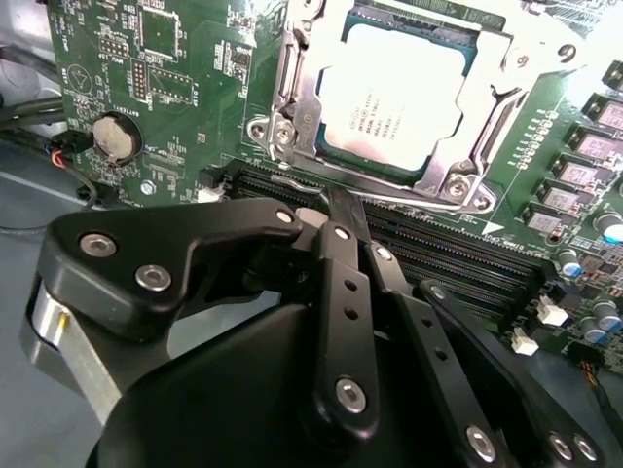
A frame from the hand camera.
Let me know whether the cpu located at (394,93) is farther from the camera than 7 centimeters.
Yes.

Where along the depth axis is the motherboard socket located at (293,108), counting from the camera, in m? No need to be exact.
0.15 meters.

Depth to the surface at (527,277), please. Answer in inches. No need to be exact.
Around 6 inches.

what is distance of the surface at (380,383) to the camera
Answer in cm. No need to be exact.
8 centimeters from the camera.

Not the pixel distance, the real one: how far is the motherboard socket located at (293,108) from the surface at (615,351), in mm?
Looks like 180 millimeters.

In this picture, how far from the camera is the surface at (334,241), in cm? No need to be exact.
Somewhere near 12 centimeters.

